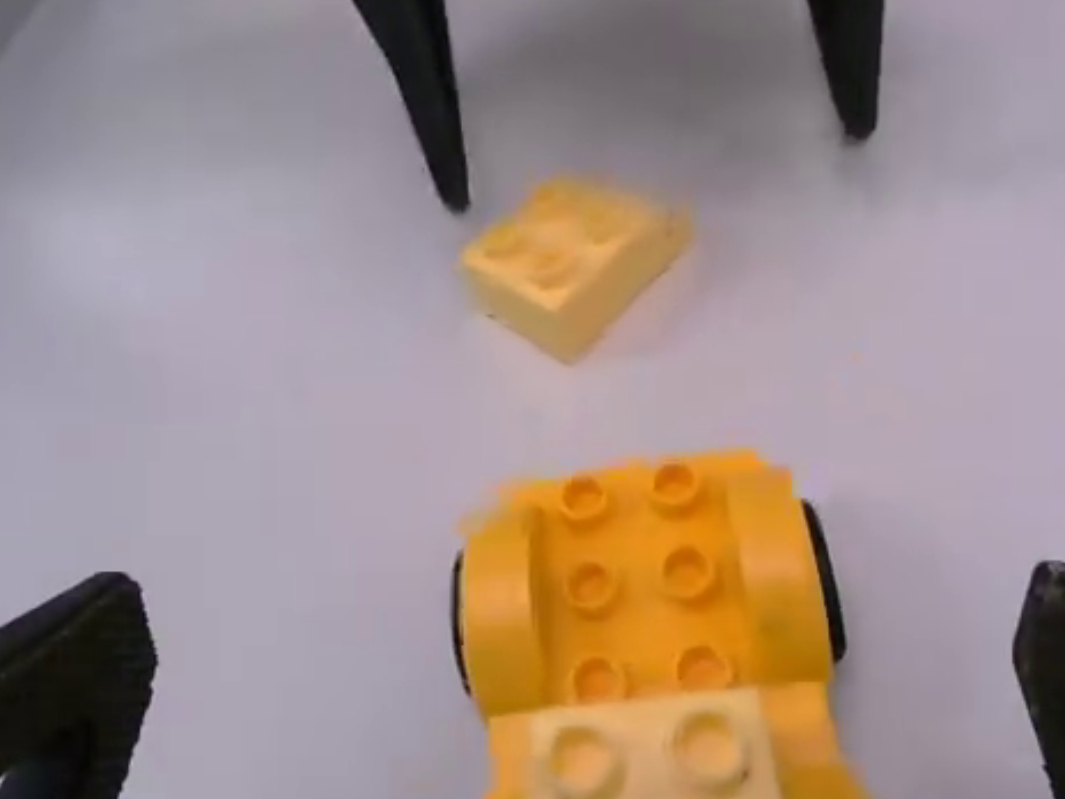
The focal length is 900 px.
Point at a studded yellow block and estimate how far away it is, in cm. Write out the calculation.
Pixel: (568, 260)
Opposite edges: (504, 322), (627, 196)
Apparent span = sqrt((627 - 504)^2 + (322 - 196)^2) = 176 px
Actual span ≈ 4.2 cm
Depth = focal length * actual span / apparent span = 900 * 4.2 / 176 = 21.5 cm
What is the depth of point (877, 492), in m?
0.172
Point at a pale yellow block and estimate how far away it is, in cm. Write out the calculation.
Pixel: (680, 761)
Opposite edges: (529, 758), (774, 758)
Apparent span = 774 - 529 = 245 px
Actual span ≈ 3.0 cm
Depth = focal length * actual span / apparent span = 900 * 3.0 / 245 = 11.0 cm
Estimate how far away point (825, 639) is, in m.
0.130
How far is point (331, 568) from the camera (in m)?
0.183
